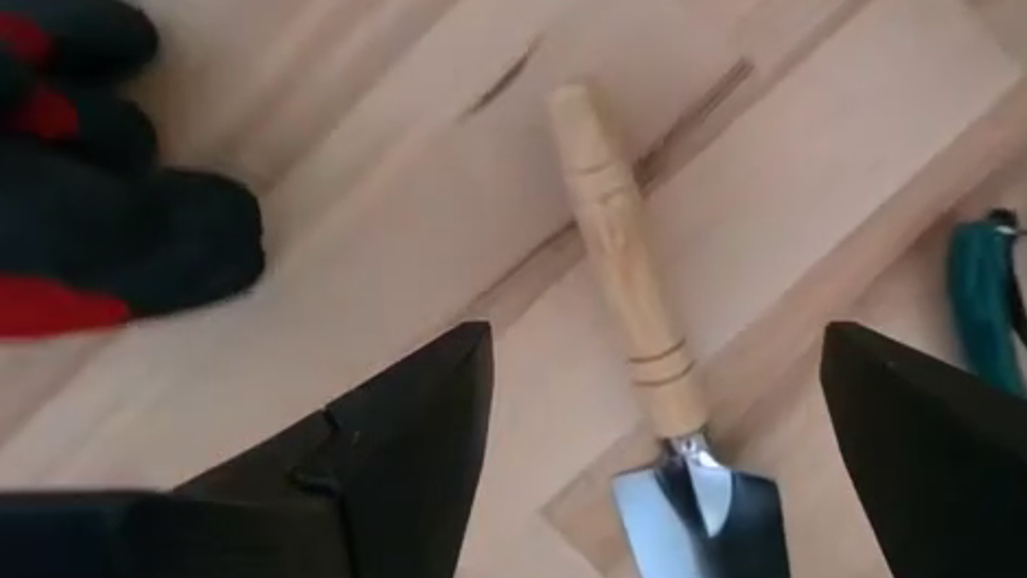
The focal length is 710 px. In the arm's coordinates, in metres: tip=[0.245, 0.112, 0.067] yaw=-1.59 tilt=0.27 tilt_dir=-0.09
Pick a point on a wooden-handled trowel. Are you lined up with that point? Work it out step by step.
Wooden-handled trowel: at (653, 333)
Spot straight below the gripper: (637, 295)
Error right in the picture ≈ 0.004 m
Error up in the picture ≈ -0.010 m
Picture right, in the arm's axes = (cos(yaw), sin(yaw)) = (cos(-1.59), sin(-1.59)) = (-0.019, -1.000)
Picture up, in the arm's axes = (-sin(yaw), cos(yaw)) = (1.000, -0.019)
Move = error right · picture right + error up · picture up = 0.004 · (-0.019, -1.000) + (-0.010) · (1.000, -0.019) = (-0.010, -0.004) m
Target = tip + move = (0.245, 0.112) + (-0.010, -0.004) = (0.235, 0.108) m
Distance to move = √((-0.010)² + (-0.004)²) = 0.011 m
Lined up (within 0.02 m)? 0.011 < 0.02, so yes
